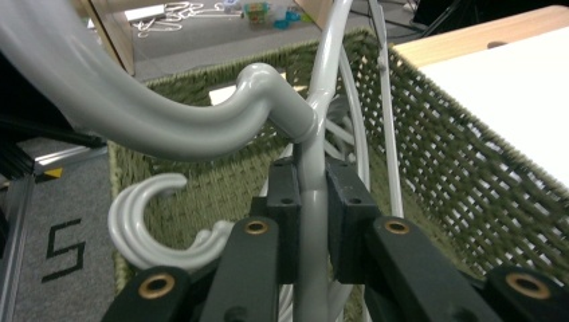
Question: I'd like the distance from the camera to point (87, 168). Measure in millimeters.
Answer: I'd estimate 1176mm.

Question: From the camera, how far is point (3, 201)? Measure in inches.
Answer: That's 40.3in.

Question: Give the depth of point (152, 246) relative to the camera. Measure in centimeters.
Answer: Its depth is about 15.7cm.

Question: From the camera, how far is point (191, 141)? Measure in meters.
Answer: Roughly 0.064m.

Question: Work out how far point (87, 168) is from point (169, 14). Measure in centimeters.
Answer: Around 141.9cm, point to point.

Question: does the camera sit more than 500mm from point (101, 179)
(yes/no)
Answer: yes

